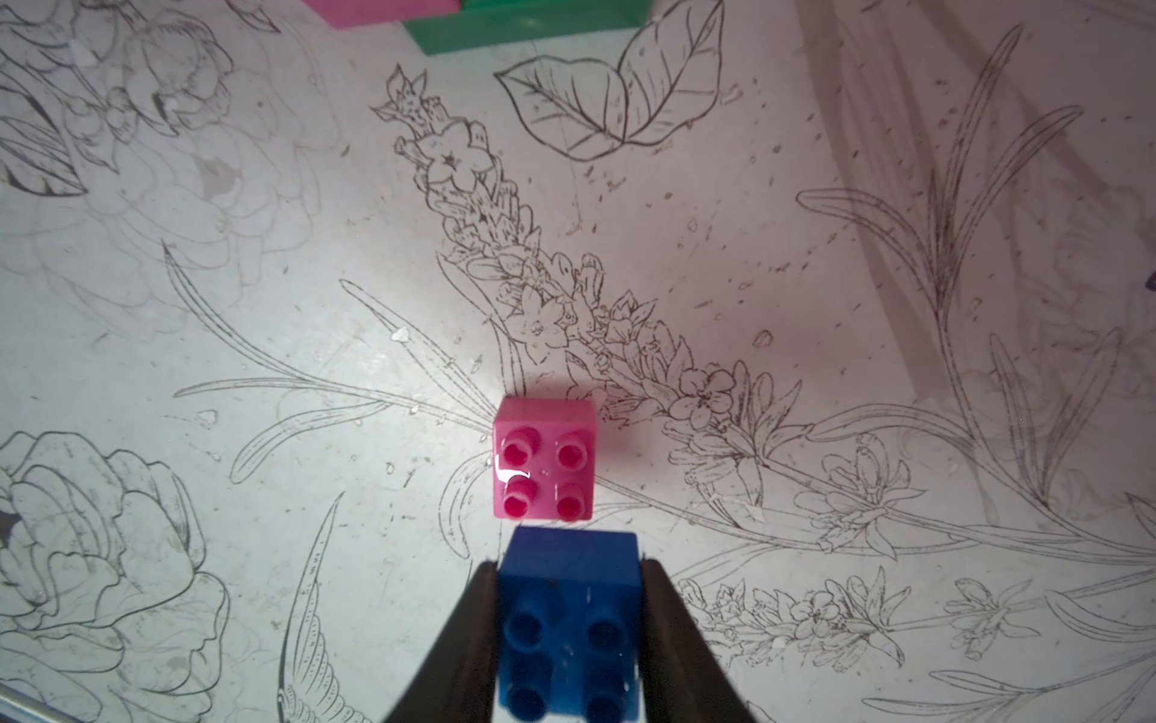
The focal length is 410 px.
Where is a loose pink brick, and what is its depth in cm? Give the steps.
Location: (542, 459)
Endpoints: (494, 458), (595, 461)
Size in pixels = √((595 - 494)² + (461 - 458)²) = 101 px
Real size ≈ 3.0 cm
Depth = focal length × real size / size in pixels = 410 × 3.0 / 101 = 12.2 cm
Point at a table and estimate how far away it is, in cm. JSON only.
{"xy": [250, 312], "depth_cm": 13.3}
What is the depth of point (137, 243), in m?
0.13
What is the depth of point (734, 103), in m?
0.12
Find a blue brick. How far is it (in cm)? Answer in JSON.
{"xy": [569, 626], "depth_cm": 8.2}
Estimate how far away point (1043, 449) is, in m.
0.15
